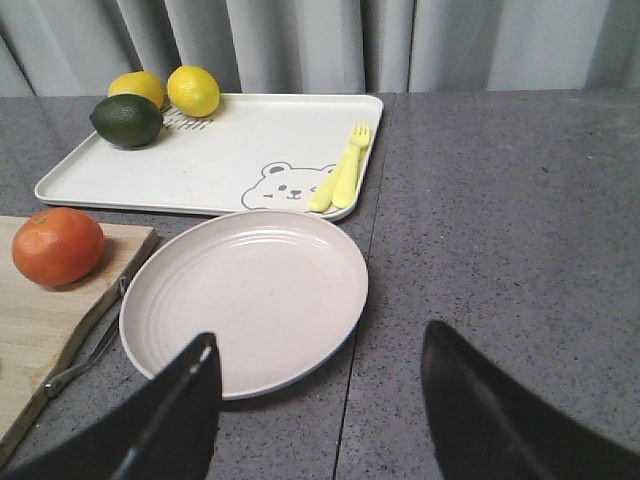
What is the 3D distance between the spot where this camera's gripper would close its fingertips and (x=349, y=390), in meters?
0.244

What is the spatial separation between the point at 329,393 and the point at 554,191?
31.0 cm

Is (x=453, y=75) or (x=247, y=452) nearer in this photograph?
(x=247, y=452)

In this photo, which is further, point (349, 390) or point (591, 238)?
point (591, 238)

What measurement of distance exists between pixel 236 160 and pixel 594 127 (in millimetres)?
420

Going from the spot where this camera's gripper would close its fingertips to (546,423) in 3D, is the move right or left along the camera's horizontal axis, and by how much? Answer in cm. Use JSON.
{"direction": "right", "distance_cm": 3.0}

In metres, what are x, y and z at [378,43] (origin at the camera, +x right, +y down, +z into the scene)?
(0.084, -0.253, 0.676)

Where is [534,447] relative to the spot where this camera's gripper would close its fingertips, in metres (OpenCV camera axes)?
(0.026, -0.003, -0.051)

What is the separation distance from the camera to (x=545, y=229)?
452 millimetres

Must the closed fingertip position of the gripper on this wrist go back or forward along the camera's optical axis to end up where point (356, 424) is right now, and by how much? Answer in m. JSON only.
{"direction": "forward", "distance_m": 0.210}

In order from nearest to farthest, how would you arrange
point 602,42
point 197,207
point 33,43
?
1. point 197,207
2. point 602,42
3. point 33,43

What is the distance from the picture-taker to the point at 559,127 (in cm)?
58.2

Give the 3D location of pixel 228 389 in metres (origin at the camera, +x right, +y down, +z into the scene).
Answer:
(-0.061, 0.112, 0.343)

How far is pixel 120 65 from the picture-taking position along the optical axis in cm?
76.5

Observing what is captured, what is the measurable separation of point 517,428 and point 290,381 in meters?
0.271

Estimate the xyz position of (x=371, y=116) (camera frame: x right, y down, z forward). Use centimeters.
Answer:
(7.1, -14.6, 64.1)

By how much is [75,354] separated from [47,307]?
0.056 m

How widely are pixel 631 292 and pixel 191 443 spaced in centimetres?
40.0

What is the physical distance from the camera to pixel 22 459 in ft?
1.078

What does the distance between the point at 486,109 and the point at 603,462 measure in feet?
2.060

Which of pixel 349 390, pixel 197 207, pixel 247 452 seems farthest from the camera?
pixel 197 207

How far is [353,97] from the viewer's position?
67.1 centimetres

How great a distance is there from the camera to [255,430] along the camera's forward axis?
0.331 meters

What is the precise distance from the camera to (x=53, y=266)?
41.5 cm

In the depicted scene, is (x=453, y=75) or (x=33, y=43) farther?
(x=33, y=43)

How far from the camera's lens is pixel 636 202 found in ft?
1.531

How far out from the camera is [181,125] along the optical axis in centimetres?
68.0
